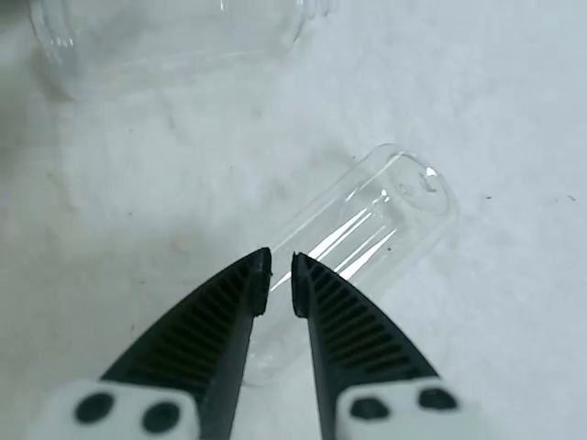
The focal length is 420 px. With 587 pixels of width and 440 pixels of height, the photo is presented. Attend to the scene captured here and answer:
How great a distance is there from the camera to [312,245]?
0.570 feet

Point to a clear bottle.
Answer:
(368,225)

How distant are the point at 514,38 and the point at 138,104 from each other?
7.07 inches

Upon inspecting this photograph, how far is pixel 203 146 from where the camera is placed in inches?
6.94

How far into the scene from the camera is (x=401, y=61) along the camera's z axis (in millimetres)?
194

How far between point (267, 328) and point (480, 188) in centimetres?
11.2

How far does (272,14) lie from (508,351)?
17.9cm

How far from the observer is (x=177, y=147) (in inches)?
6.90

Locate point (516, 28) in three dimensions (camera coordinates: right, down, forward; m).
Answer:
(0.112, -0.091, 0.205)

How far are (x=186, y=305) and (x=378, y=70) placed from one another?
14.1 cm

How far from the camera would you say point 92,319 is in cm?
15.9

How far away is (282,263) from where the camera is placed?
17.1 cm

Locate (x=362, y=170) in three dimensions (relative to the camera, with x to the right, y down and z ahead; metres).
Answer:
(0.032, -0.019, 0.182)

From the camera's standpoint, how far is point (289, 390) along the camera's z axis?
0.163 m

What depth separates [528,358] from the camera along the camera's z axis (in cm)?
17.5
